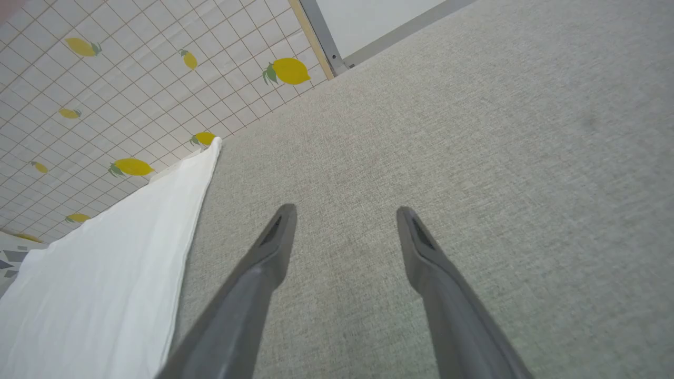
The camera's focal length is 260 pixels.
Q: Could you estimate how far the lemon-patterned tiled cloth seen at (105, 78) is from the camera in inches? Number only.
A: 24.0
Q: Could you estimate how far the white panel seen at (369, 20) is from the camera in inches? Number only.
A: 32.1
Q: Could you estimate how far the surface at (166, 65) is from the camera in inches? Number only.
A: 24.5
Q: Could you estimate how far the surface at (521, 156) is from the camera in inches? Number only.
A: 5.0
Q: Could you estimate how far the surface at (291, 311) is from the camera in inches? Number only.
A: 5.0
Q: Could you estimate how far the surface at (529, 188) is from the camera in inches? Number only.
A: 4.6
